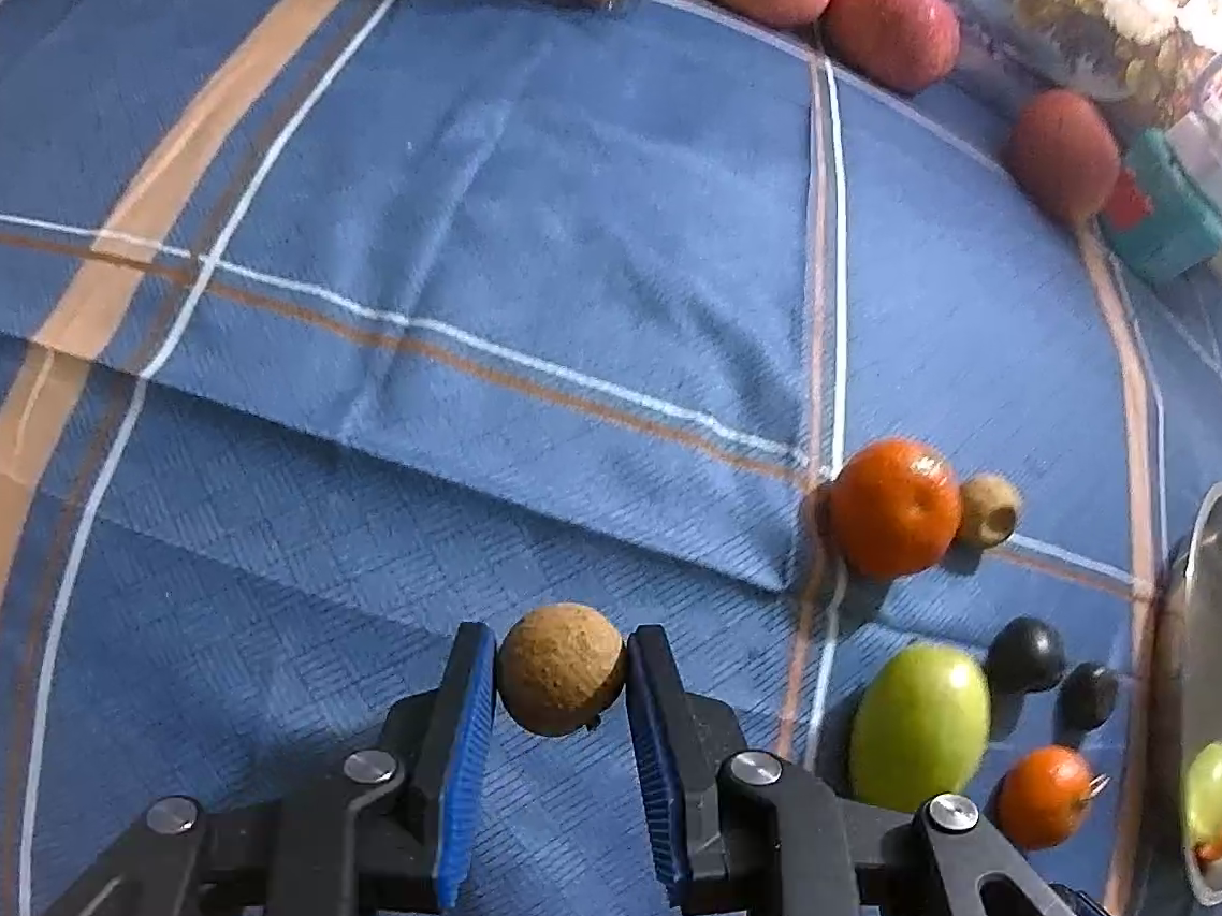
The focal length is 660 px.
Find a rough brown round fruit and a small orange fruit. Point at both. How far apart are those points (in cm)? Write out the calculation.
Rough brown round fruit: pixel (562, 654), depth ≈ 10.8 cm
Small orange fruit: pixel (896, 494), depth ≈ 15.8 cm
Difference in the image plane ≈ 9.3 cm
Depth difference = 15.8 - 10.8 = 5.0 cm
Straight-line distance = √(difference in the image plane² + depth difference²) = √(9.3² + 5.0²) = 10.6 cm
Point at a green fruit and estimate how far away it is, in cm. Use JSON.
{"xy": [919, 732], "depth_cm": 13.5}
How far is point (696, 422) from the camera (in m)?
0.181
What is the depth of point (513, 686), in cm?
10.8
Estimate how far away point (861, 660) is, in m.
0.170
